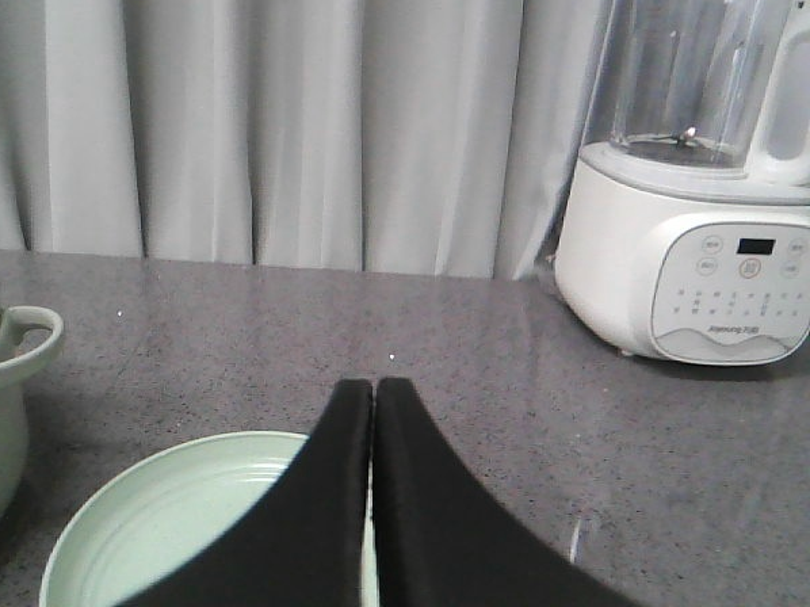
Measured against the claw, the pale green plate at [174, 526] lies left.
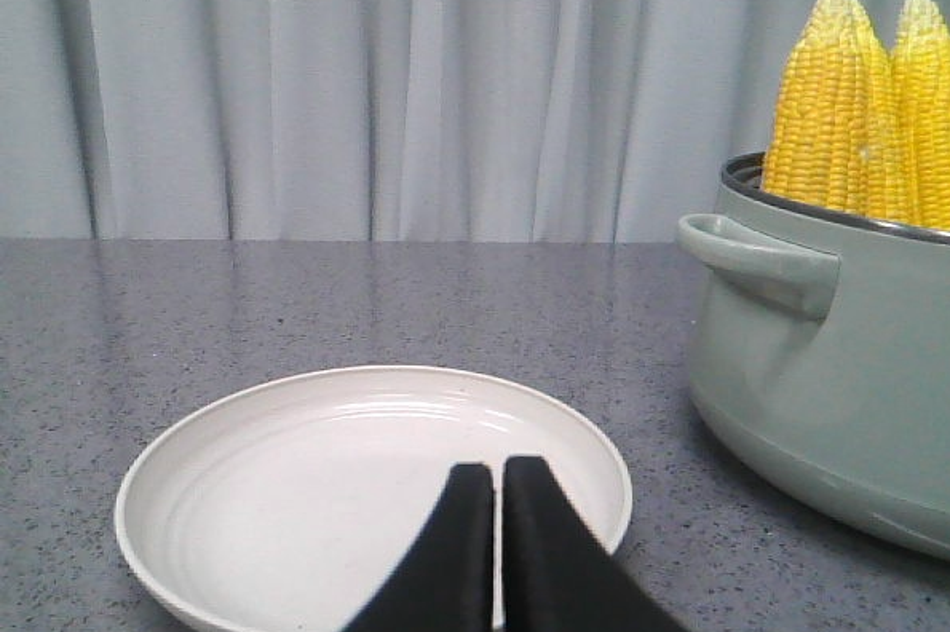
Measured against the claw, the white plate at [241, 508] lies left.
